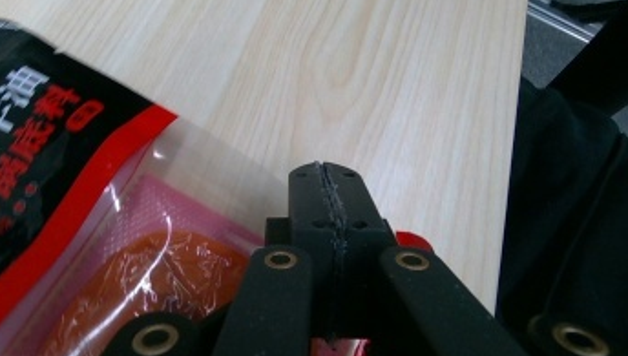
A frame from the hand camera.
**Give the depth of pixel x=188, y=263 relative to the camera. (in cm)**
10.8

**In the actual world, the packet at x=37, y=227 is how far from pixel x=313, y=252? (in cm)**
7.0

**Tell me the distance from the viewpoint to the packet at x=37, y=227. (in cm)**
9.3

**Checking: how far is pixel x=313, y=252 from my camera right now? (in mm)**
77

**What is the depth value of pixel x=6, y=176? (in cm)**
9.4

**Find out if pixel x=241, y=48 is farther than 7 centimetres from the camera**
yes

